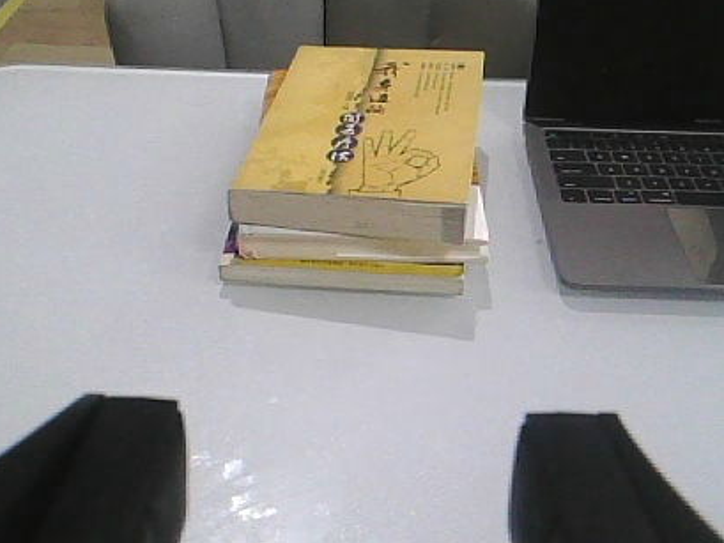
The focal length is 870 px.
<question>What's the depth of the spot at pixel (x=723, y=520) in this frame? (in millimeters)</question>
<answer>Approximately 421 mm</answer>
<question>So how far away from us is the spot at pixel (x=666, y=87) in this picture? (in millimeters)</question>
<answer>Approximately 692 mm</answer>
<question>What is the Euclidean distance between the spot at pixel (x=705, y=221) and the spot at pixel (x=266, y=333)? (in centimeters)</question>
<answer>Approximately 31.3 cm</answer>
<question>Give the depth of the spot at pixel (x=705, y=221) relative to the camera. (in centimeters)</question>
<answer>Approximately 60.1 cm</answer>
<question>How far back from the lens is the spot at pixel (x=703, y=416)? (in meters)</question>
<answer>Approximately 0.472 m</answer>
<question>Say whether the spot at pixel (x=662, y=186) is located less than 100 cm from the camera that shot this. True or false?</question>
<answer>True</answer>
